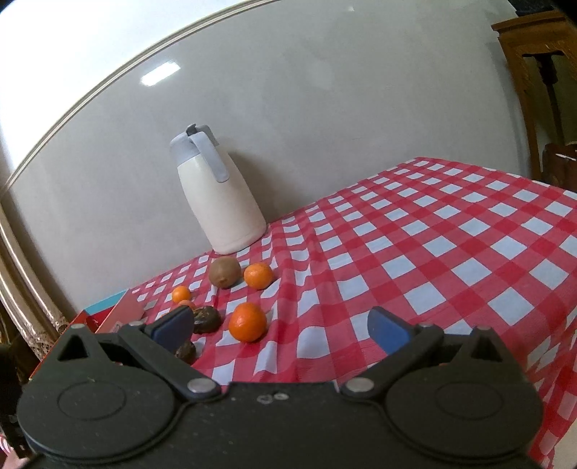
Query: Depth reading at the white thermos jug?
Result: 49.1 centimetres
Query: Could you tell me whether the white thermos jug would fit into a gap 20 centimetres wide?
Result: yes
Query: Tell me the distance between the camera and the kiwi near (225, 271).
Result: 38.8 centimetres
